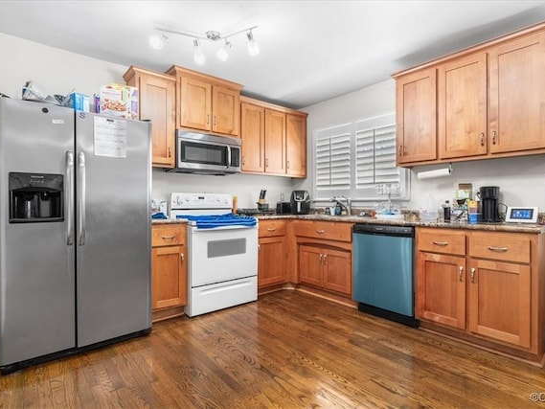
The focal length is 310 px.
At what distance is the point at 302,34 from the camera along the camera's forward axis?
2.64m

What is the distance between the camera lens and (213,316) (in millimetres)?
3000

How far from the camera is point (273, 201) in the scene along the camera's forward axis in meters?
4.56

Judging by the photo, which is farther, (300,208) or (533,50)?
(300,208)

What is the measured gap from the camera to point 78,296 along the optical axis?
2.28 m

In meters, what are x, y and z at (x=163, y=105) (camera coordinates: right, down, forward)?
(-1.11, -1.01, 3.21)

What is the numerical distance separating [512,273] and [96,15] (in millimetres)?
3574

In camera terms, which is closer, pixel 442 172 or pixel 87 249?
pixel 87 249

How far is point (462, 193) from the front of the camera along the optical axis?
108 inches

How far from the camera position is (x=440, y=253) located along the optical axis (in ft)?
8.09

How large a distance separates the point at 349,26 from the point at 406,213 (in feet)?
6.40

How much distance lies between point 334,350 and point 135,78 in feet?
9.86

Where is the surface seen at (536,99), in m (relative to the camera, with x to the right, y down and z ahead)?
(1.97, -0.78, 2.24)

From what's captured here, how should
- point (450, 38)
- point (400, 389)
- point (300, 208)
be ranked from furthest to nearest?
point (300, 208), point (450, 38), point (400, 389)

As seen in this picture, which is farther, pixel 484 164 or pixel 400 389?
pixel 484 164

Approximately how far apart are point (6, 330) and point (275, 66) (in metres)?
3.11

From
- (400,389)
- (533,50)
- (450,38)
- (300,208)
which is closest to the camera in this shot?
(400,389)

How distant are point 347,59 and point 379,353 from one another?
2.68 meters

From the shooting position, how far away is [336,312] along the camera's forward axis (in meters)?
3.06

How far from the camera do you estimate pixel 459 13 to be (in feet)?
7.51

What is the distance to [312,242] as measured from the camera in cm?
361

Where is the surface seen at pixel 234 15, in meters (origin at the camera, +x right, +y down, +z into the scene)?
(-0.29, -1.44, 2.38)

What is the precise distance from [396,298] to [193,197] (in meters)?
2.38
